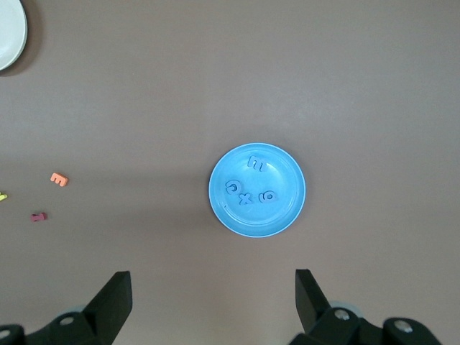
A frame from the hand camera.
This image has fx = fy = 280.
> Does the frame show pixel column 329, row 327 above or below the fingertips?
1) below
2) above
1)
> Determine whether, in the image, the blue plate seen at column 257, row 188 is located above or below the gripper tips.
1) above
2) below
1)
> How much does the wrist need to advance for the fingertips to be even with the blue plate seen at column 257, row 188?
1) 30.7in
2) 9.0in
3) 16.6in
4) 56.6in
3)
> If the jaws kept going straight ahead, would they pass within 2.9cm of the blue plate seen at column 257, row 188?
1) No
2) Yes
1)
